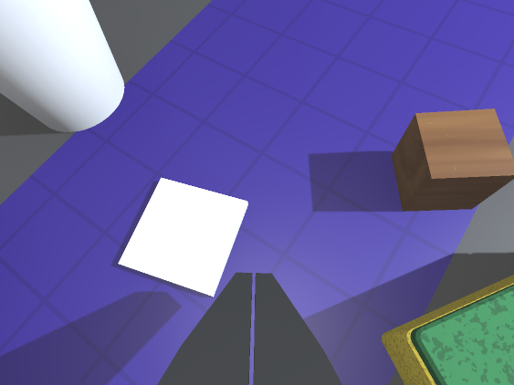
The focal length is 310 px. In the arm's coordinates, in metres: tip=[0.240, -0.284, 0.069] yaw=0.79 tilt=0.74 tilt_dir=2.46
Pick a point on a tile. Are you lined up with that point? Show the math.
Tile: at (185, 235)
Where the gripper would land if lowered vertically: (259, 294)
Error right in the picture ≈ -0.035 m
Error up in the picture ≈ 0.026 m
Picture right, in the arm's axes = (cos(yaw), sin(yaw)) = (cos(0.79), sin(0.79)) = (0.704, 0.710)
Picture up, in the arm's axes = (-sin(yaw), cos(yaw)) = (-0.710, 0.704)
Move = error right · picture right + error up · picture up = -0.035 · (0.704, 0.710) + 0.026 · (-0.710, 0.704) = (-0.043, -0.007) m
Goal = tip + move = (0.240, -0.284) + (-0.043, -0.007) = (0.197, -0.291) m
Distance to move = √((-0.043)² + (-0.007)²) = 0.044 m
Lined up (within 0.02 m)? 0.044 ≥ 0.02, so no
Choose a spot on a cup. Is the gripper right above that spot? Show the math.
Cup: at (26, 53)
Where the gripper would land if lowered vertically: (259, 294)
Error right in the picture ≈ -0.095 m
Error up in the picture ≈ 0.089 m
Picture right, in the arm's axes = (cos(yaw), sin(yaw)) = (cos(0.79), sin(0.79)) = (0.704, 0.710)
Picture up, in the arm's axes = (-sin(yaw), cos(yaw)) = (-0.710, 0.704)
Move = error right · picture right + error up · picture up = -0.095 · (0.704, 0.710) + 0.089 · (-0.710, 0.704) = (-0.130, -0.005) m
Goal = tip + move = (0.240, -0.284) + (-0.130, -0.005) = (0.110, -0.289) m
Distance to move = √((-0.130)² + (-0.005)²) = 0.130 m
Lined up (within 0.02 m)? 0.130 ≥ 0.02, so no
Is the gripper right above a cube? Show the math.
Cube: at (452, 160)
Where the gripper would land if lowered vertically: (259, 294)
Error right in the picture ≈ 0.076 m
Error up in the picture ≈ 0.047 m
Picture right, in the arm's axes = (cos(yaw), sin(yaw)) = (cos(0.79), sin(0.79)) = (0.704, 0.710)
Picture up, in the arm's axes = (-sin(yaw), cos(yaw)) = (-0.710, 0.704)
Move = error right · picture right + error up · picture up = 0.076 · (0.704, 0.710) + 0.047 · (-0.710, 0.704) = (0.020, 0.087) m
Goal = tip + move = (0.240, -0.284) + (0.020, 0.087) = (0.260, -0.197) m
Distance to move = √(0.020² + 0.087²) = 0.089 m
Lined up (within 0.02 m)? 0.089 ≥ 0.02, so no
